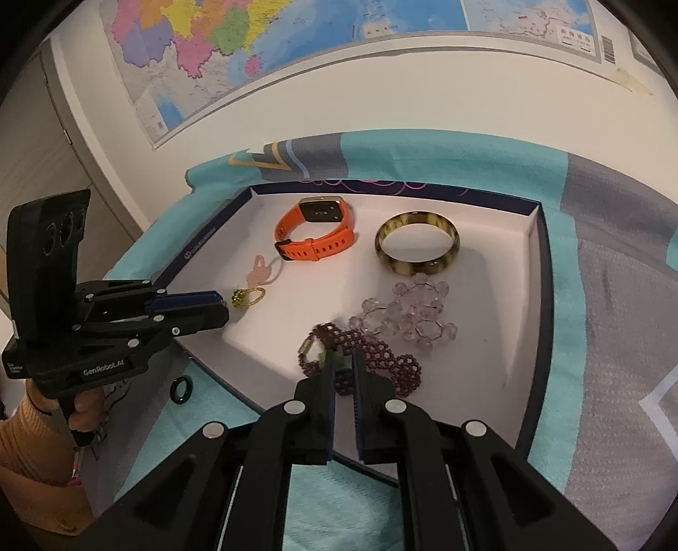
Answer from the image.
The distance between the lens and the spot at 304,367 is 145 mm.
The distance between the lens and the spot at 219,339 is 178 mm.
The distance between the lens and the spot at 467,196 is 166 mm.
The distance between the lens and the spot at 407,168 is 256 mm.
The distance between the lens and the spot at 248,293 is 197 mm.
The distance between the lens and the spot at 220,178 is 433 mm.
